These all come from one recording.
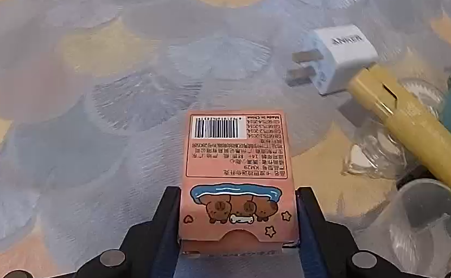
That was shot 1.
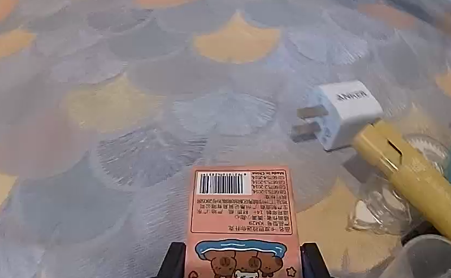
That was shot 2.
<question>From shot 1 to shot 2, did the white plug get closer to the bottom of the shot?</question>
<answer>yes</answer>
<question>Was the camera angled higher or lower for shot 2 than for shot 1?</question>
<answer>higher</answer>
